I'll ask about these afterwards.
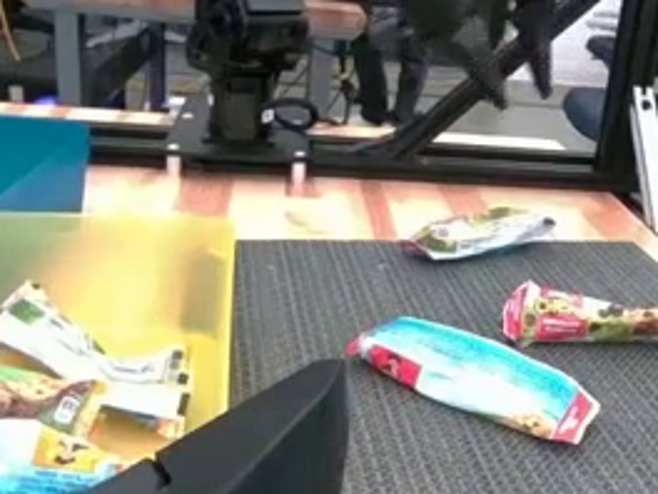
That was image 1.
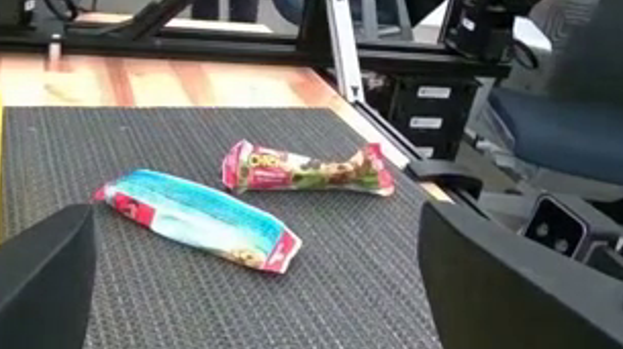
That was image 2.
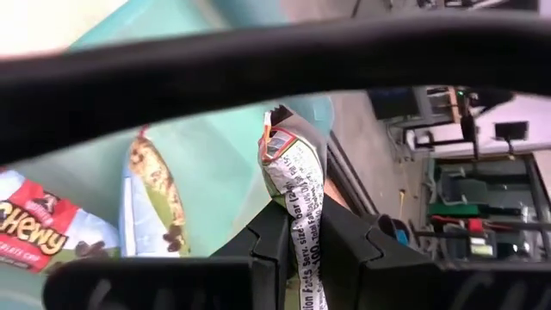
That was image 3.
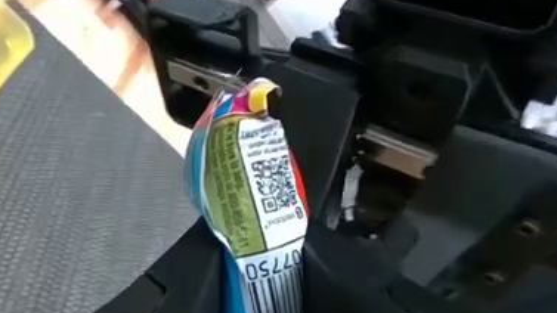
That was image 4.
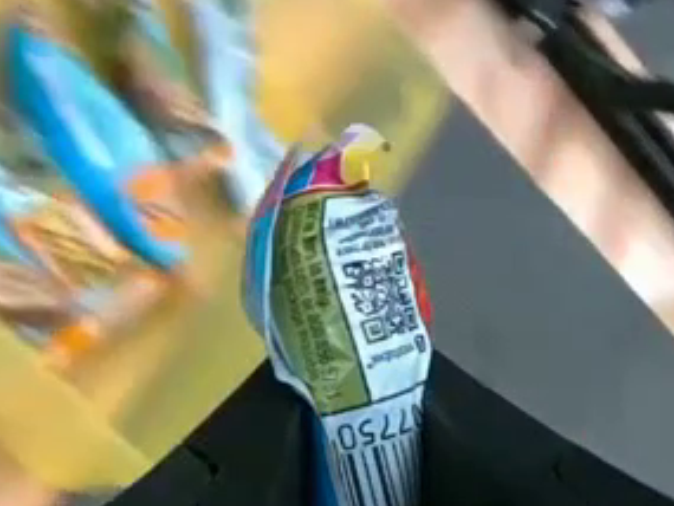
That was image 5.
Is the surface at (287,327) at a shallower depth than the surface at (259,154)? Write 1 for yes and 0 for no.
1
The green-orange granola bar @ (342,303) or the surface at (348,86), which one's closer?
The green-orange granola bar @ (342,303)
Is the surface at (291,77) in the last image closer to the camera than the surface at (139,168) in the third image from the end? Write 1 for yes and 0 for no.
0
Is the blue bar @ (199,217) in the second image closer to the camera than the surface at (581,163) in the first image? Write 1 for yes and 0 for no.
1
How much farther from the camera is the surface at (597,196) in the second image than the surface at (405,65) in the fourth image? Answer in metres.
1.921 meters
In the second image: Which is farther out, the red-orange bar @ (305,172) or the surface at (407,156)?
The surface at (407,156)
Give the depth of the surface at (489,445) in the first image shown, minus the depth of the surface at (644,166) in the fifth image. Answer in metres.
-0.271 meters
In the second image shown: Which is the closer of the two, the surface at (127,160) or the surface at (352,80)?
The surface at (127,160)
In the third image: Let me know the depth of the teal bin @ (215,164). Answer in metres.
About 0.244 meters
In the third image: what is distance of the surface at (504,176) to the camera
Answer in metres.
About 3.834 meters
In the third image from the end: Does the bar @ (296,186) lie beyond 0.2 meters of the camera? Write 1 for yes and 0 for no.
0
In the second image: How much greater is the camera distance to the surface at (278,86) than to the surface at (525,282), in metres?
About 0.649 meters
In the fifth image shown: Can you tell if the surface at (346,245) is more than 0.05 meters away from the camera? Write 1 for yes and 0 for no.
1
